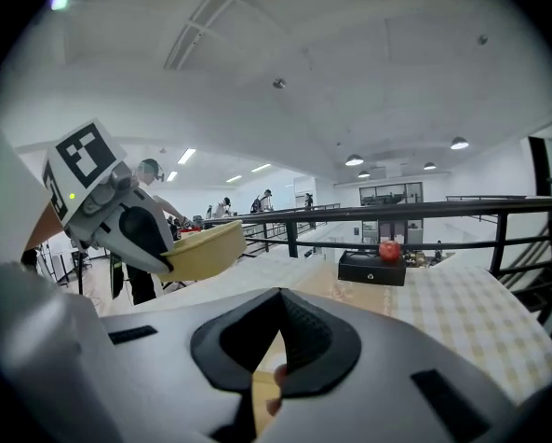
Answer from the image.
**Question:** The spot at x=380, y=157 and the black box near x=372, y=267: which of them is farther from the lens?
**Answer:** the spot at x=380, y=157

**Question:** Which is farther away in this picture, the spot at x=384, y=172 or the spot at x=178, y=103?
**Answer:** the spot at x=384, y=172

**Question:** If you measured from the camera, would the spot at x=364, y=245 or the spot at x=259, y=137 be closer?
**Answer:** the spot at x=364, y=245

**Question:** How far does the spot at x=179, y=144 lie from the point of view of this shot? No need to be exact.
**Answer:** 180 centimeters

**Question:** Estimate how far from the lens the spot at x=232, y=149 is. No need to be exact.
**Answer:** 245 centimeters

**Question:** how far is it the black box near x=372, y=267 to the spot at x=178, y=103
No need to be exact.
**Answer:** 294 centimeters

